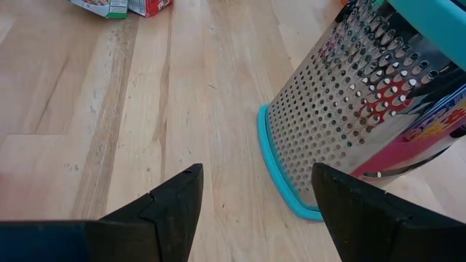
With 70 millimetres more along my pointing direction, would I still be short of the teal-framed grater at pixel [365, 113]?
no
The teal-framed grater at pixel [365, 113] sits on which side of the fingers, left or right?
right
